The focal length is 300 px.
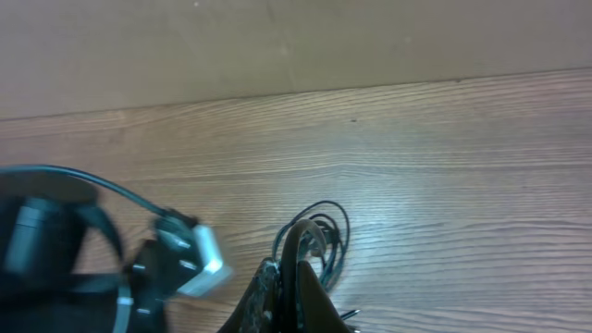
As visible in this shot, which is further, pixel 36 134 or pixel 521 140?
pixel 36 134

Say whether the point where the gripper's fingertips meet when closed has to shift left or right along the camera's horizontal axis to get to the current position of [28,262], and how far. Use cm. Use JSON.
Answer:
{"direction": "left", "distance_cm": 16.1}

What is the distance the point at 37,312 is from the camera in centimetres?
19.7

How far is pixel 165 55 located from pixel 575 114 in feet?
2.220

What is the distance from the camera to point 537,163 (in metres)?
0.462

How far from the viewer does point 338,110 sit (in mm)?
559

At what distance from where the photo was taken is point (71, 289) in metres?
0.215

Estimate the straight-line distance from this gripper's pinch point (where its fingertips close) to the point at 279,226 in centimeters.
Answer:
41.6

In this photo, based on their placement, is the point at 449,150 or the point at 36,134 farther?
the point at 36,134

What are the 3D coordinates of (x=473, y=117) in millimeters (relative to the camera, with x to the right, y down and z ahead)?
(306, -80, 506)

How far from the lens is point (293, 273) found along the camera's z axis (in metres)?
0.082

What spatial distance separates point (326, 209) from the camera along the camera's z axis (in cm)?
49.9

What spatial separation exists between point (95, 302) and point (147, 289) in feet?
0.120

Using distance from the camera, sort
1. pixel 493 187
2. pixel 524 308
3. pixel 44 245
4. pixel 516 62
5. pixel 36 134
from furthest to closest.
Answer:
pixel 36 134, pixel 516 62, pixel 493 187, pixel 524 308, pixel 44 245

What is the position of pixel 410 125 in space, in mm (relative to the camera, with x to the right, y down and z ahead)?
(204, -70, 523)

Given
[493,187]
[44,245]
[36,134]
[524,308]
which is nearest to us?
[44,245]

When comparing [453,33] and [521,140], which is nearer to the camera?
[453,33]

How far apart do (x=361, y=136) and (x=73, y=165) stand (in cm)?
59.8

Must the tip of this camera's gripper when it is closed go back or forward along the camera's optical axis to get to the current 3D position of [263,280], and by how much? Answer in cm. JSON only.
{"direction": "back", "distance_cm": 1.8}

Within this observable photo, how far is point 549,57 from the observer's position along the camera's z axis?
48.1 centimetres

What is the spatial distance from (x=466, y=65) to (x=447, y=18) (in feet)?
0.408

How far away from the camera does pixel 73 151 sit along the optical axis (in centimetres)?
64.5

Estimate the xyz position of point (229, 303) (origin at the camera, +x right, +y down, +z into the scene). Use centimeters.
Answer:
(-10.1, 22.1, 47.7)

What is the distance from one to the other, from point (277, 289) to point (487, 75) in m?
0.602

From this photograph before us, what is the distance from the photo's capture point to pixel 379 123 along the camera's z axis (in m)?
0.534

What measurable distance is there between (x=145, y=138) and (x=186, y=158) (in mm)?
113

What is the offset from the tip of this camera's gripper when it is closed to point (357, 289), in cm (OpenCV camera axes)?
(9.7, 15.1, 35.5)
